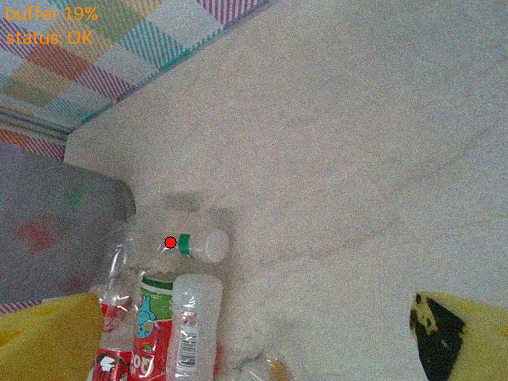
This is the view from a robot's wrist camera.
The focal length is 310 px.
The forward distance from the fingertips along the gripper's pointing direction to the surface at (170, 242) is twenty-five centimetres.
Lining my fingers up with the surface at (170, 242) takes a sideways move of ten centimetres to the left.
